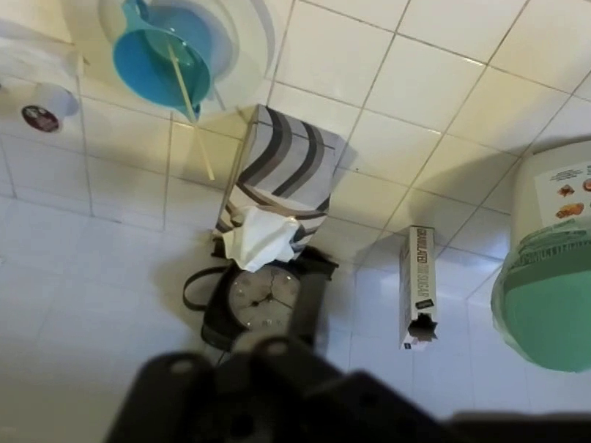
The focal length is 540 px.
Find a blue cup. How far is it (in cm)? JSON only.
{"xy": [163, 25], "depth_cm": 52.6}
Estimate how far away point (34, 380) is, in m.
0.71
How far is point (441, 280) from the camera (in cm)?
98.7
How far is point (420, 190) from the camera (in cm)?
78.9
